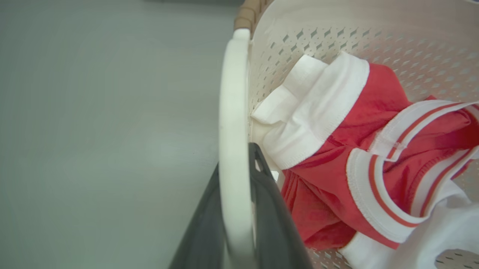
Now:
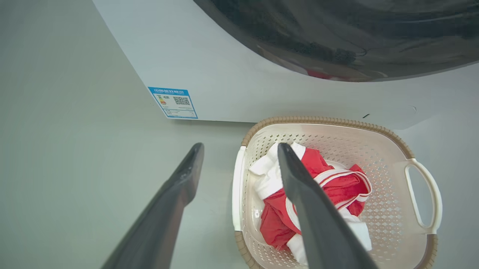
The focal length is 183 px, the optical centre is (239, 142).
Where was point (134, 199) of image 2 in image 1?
[102, 70]
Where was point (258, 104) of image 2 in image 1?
out of view
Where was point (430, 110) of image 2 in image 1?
out of view
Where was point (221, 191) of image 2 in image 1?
[198, 61]
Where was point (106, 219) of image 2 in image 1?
[75, 91]
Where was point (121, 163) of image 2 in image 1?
[81, 33]
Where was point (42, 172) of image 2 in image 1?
out of view
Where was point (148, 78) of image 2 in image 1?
out of view
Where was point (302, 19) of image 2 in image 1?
out of view
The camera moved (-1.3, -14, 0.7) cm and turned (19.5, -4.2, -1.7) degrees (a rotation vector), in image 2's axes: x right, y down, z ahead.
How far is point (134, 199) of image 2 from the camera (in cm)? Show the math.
Match in image 1: (102, 70)
Lens distortion: too large to triangulate
Depth ≈ 37.8 cm
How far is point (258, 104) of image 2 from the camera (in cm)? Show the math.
Match in image 1: out of view, so can't triangulate
Depth ≈ 35.8 cm
